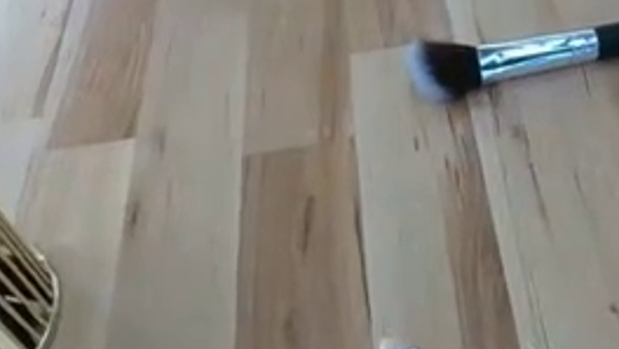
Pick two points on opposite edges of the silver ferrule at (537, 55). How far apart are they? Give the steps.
Real span ~ 4.5 cm
Edges: (482, 65), (599, 45)
Span in pixels = sqrt((599 - 482)**2 + (65 - 45)**2) = 119 px
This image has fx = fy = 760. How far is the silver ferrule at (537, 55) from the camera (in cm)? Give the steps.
Depth = focal length * real span / span in pixels = 760 * 4.5 / 119 = 28.7 cm
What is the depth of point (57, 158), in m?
0.300
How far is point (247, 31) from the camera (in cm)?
33.2
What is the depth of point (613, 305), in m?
0.230
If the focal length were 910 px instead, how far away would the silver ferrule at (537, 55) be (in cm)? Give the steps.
Depth = focal length * real span / span in pixels = 910 * 4.5 / 119 = 34.4 cm
